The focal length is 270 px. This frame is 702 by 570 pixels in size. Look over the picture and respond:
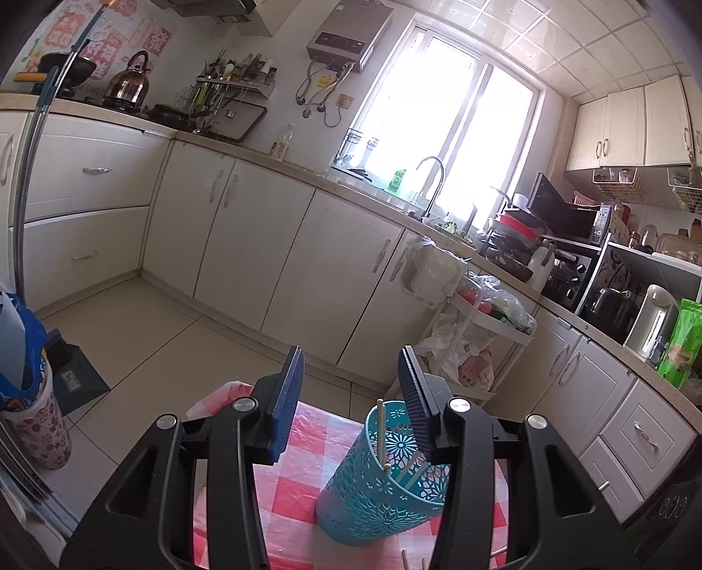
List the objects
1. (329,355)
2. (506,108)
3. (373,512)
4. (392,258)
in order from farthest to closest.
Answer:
1. (506,108)
2. (329,355)
3. (392,258)
4. (373,512)

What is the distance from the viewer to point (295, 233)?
3.369 feet

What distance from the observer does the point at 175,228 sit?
1.035 meters

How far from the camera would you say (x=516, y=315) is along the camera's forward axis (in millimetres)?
792

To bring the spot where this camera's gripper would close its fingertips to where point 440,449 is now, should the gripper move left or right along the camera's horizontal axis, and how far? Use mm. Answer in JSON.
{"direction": "right", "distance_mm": 27}

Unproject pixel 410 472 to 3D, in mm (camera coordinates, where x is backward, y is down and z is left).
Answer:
(-255, 219, -71)

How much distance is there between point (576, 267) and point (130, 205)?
2120mm

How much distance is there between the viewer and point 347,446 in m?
0.361

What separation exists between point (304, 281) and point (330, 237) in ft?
0.671

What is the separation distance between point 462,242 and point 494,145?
1023 millimetres

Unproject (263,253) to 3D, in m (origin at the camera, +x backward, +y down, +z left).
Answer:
(-1.055, -0.130, 0.348)

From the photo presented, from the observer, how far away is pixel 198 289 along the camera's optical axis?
111.8 cm

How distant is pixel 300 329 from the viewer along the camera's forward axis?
3.750 feet

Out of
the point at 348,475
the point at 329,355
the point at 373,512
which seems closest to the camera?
the point at 373,512

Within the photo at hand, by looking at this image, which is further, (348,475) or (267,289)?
(267,289)

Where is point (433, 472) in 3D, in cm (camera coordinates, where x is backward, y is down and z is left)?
(-24.6, 21.5, -9.7)

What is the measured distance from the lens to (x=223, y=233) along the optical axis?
103.7cm

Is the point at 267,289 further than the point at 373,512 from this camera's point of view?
Yes

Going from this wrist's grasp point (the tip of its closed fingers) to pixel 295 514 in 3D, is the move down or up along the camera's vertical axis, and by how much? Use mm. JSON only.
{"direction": "down", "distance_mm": 227}

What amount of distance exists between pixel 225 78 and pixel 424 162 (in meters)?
1.343

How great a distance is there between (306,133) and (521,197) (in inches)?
51.14

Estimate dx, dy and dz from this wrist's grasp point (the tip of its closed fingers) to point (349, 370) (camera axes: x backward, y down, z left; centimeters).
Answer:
(-105.9, 35.4, 0.1)

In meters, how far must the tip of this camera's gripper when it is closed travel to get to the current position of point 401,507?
0.151

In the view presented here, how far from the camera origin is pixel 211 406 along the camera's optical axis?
0.397m

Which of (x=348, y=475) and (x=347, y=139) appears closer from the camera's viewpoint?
(x=348, y=475)

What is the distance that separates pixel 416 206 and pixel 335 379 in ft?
3.400

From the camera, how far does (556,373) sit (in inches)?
30.60
